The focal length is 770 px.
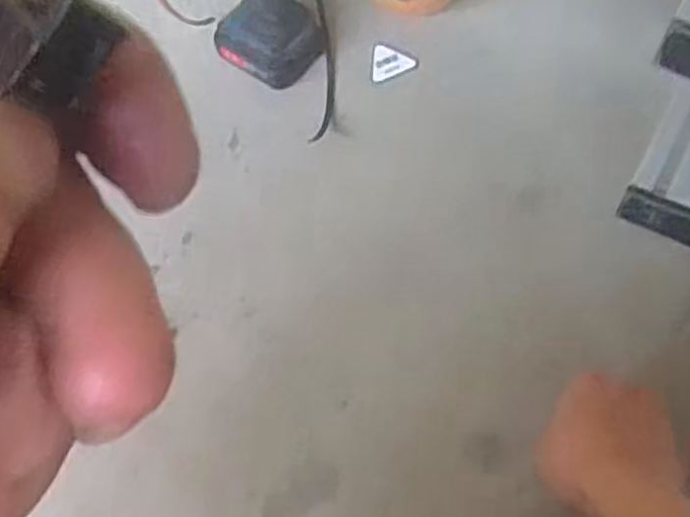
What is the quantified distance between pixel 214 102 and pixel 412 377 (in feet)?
1.11

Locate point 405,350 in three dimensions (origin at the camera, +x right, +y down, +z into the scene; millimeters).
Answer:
(50, 76, 637)

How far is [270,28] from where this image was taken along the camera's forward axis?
698 millimetres

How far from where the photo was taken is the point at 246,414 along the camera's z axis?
0.61 m

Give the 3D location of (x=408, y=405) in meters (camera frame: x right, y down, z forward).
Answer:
(0.050, 0.117, 0.615)

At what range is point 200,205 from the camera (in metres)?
0.70

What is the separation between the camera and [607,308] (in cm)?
61.9

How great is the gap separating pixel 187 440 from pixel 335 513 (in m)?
0.13

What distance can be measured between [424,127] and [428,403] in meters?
0.27

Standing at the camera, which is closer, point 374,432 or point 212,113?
point 374,432

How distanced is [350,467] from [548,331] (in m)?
0.19

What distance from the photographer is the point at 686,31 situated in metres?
0.29

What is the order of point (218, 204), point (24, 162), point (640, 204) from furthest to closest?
point (218, 204)
point (640, 204)
point (24, 162)

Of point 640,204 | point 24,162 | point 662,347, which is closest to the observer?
point 24,162

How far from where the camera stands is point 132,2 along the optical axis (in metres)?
0.84

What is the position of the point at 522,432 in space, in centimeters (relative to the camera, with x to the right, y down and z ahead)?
(13.5, 13.2, 58.3)

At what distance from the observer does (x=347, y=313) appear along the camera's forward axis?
65.2cm

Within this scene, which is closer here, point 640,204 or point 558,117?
point 640,204

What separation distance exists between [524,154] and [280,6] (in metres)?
0.26

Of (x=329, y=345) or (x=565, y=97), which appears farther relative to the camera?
(x=565, y=97)

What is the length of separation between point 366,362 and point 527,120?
273 mm

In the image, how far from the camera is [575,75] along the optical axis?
27.85 inches

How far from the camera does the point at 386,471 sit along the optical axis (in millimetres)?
587
